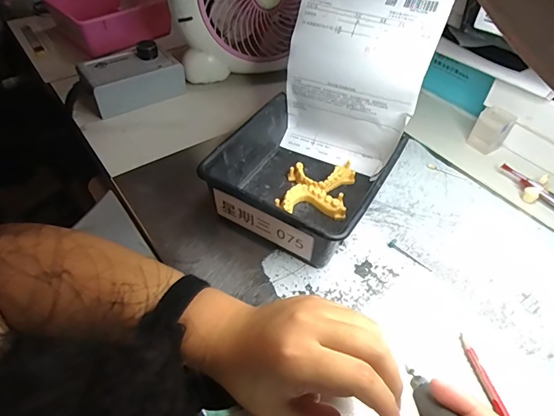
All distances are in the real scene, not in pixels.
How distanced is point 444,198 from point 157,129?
412 millimetres

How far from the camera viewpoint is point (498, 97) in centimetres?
51.8

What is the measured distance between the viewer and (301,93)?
46.7cm

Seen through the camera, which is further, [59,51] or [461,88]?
[59,51]

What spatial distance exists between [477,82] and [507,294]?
345 mm

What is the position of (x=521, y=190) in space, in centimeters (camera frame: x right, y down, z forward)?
(29.0, -2.1, 47.4)

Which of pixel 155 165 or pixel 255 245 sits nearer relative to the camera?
pixel 255 245

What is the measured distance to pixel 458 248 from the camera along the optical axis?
413mm

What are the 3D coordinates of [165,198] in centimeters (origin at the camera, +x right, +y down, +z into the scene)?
(-12.7, -1.0, 43.9)

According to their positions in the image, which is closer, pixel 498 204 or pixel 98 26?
pixel 498 204

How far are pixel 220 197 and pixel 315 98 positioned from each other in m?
0.173

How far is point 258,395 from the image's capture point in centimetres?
24.3

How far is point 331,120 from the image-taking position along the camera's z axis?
474 millimetres

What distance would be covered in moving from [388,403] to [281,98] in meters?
0.354

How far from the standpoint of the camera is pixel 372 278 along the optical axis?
384 mm

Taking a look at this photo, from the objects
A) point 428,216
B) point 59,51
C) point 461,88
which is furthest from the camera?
point 59,51

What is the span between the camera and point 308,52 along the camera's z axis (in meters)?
0.433

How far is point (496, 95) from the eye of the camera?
1.708 ft

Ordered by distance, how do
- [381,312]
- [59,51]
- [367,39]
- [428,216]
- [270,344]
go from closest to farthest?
[270,344], [381,312], [367,39], [428,216], [59,51]

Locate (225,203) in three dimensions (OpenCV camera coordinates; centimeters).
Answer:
(-5.3, -0.5, 39.5)

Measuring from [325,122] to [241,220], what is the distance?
0.174 metres

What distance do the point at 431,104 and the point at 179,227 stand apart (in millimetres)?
428

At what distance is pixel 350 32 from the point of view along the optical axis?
1.340ft
